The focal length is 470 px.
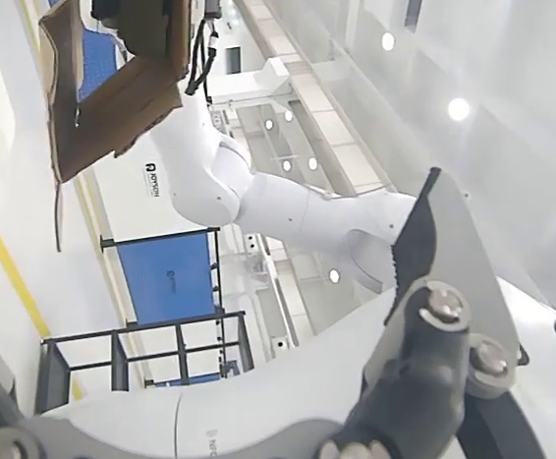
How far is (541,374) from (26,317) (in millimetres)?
2291

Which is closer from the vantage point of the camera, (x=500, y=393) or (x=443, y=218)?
(x=500, y=393)

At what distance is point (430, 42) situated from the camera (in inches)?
213.49

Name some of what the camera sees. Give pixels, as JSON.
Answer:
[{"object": "carton", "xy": [117, 55]}]

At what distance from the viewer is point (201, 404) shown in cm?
56.1

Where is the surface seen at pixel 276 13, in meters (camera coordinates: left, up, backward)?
(-0.030, 3.546, -7.473)

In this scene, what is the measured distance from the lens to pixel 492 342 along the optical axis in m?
0.09

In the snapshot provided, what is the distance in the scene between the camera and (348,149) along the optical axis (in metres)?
6.72

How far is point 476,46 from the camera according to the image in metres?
5.02

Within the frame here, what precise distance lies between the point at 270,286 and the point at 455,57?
332.6cm

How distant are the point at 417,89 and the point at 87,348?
15.858 feet

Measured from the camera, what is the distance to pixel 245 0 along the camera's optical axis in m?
7.18

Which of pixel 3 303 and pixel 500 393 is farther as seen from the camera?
pixel 3 303

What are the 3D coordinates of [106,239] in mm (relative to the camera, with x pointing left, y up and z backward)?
(1577, -112, -4248)

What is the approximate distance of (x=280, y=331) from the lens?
5.66 meters

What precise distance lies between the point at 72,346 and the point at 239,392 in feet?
8.47

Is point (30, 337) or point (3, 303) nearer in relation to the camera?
point (3, 303)

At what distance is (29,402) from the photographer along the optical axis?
2205 mm
